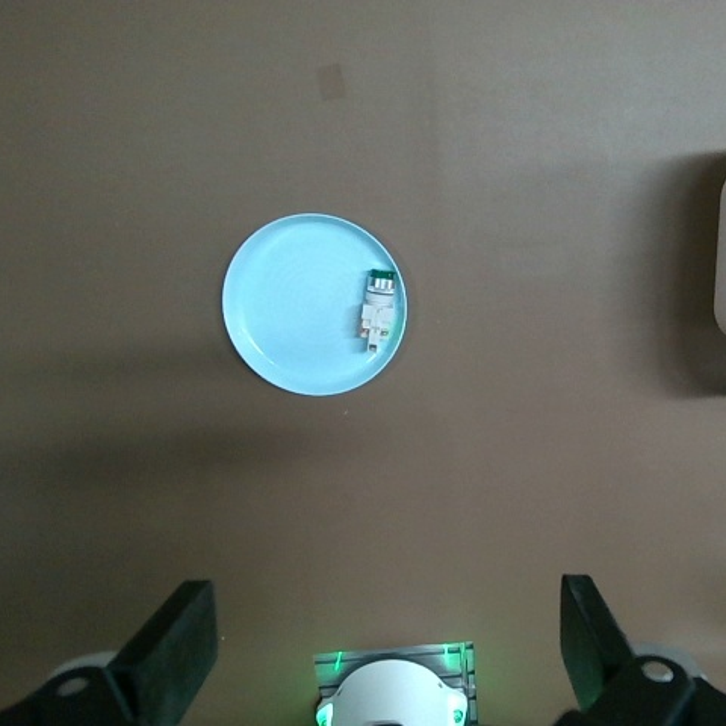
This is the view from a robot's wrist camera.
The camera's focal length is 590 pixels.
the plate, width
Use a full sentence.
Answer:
Edge to edge, the plate spans 7.3 in.
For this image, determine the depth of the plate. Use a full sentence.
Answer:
The camera's distance to the plate comes out to 23.5 in.
